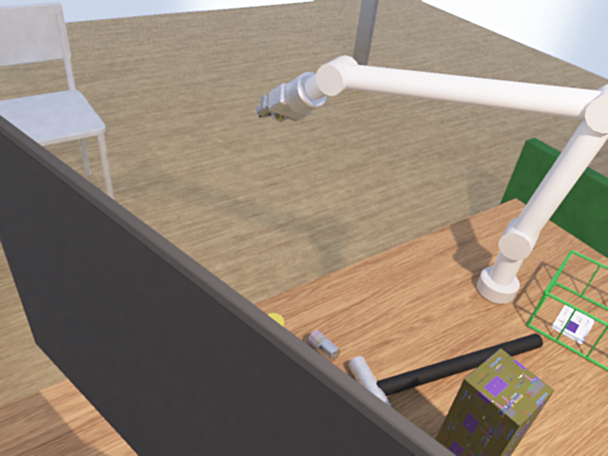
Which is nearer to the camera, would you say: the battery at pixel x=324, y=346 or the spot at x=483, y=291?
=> The battery at pixel x=324, y=346.
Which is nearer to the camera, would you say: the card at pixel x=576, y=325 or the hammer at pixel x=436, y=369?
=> The hammer.
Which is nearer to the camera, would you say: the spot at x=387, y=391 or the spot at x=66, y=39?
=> The spot at x=387, y=391.
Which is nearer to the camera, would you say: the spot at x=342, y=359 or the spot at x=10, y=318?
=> The spot at x=342, y=359.
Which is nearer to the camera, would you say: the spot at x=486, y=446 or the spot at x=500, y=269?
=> The spot at x=486, y=446.
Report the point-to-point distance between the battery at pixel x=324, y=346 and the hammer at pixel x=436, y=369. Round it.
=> 17 centimetres.
